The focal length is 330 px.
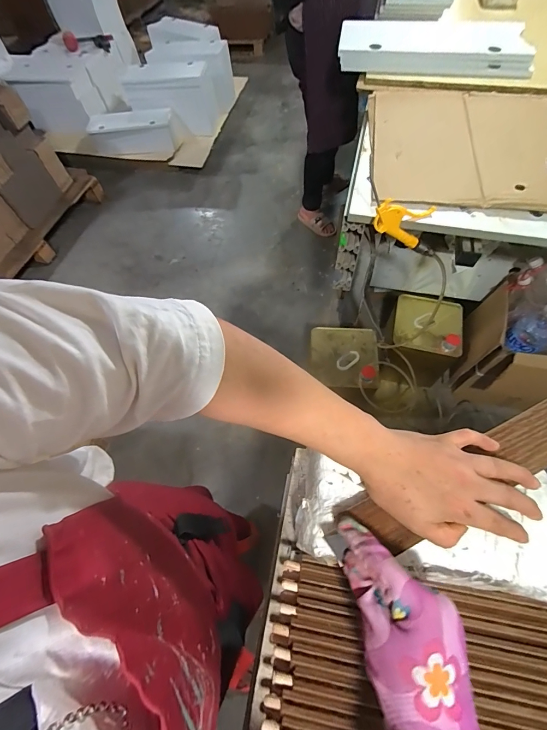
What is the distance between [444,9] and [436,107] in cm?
45.1

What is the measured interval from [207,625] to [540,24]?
195.3 cm

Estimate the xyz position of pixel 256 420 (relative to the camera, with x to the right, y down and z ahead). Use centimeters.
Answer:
(-1.3, 4.3, 25.6)

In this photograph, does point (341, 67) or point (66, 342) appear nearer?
point (66, 342)

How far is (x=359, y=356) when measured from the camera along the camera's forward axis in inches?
46.83

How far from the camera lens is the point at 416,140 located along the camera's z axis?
79.7cm

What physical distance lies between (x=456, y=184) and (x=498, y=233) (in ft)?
0.502

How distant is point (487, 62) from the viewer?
2.994 feet

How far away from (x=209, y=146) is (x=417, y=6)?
5.525 ft

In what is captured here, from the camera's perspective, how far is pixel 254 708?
334mm

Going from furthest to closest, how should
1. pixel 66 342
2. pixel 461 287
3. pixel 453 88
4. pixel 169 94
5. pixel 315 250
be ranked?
pixel 169 94
pixel 315 250
pixel 461 287
pixel 453 88
pixel 66 342

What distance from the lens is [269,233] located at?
6.728ft

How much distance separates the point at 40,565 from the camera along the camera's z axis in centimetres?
16.4

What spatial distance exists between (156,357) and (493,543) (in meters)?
0.330

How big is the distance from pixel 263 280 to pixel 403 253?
2.880 ft

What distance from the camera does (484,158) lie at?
0.760 meters

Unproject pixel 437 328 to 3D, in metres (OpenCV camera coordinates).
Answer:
(0.651, -0.144, 1.319)

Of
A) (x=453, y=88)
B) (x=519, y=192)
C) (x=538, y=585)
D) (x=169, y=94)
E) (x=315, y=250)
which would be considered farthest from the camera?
(x=169, y=94)

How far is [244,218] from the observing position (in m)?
2.126

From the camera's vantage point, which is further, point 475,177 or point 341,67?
point 341,67

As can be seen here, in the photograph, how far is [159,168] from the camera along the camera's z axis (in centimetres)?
240.6

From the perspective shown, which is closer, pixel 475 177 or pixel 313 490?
pixel 313 490

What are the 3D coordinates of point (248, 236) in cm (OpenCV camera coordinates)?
(-15.8, -80.0, 206.8)
